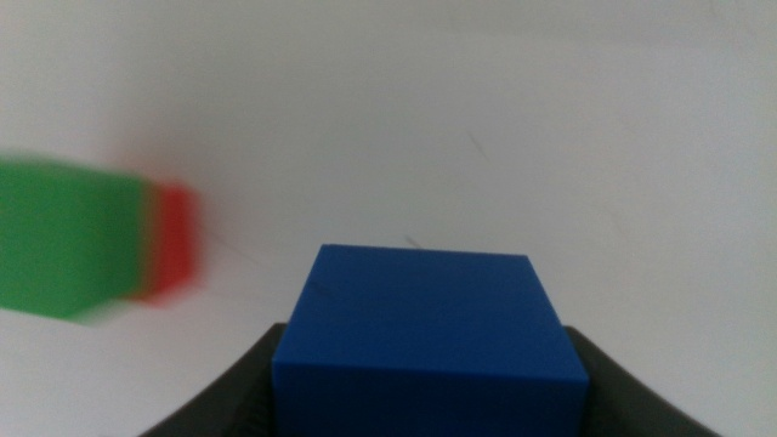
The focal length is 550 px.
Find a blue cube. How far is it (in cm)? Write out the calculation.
Location: (425, 352)
Edges: (282, 341), (568, 341)
Apparent size = 568 − 282 = 286 px
Physical size ≈ 5.4 cm
Depth = focal length × physical size ÷ apparent size = 550 × 5.4 ÷ 286 = 10.4 cm
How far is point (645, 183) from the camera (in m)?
0.281
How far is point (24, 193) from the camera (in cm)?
17.3
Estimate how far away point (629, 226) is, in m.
0.282
